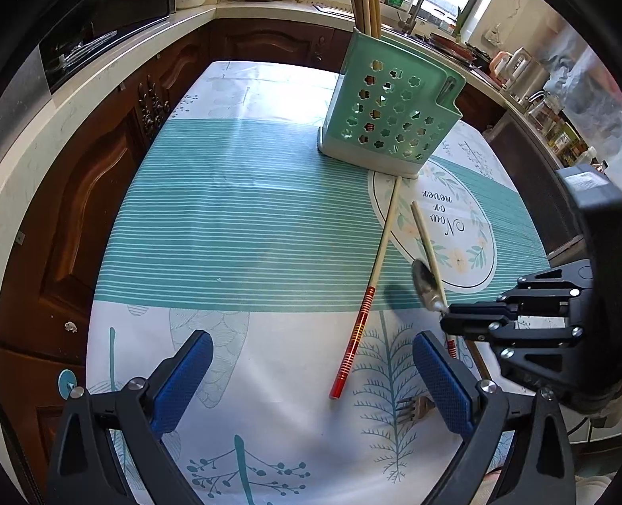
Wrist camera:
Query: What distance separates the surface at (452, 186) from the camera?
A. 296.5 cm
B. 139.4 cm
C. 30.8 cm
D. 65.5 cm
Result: C. 30.8 cm
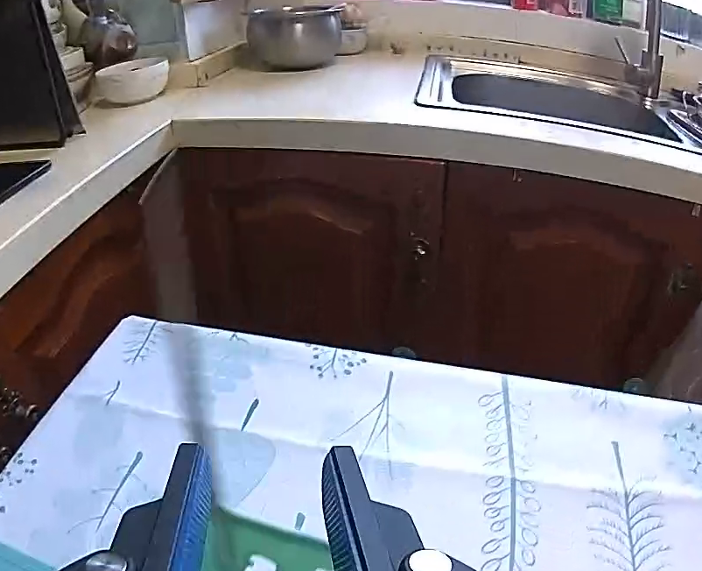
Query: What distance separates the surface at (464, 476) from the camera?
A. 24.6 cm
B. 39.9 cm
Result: B. 39.9 cm
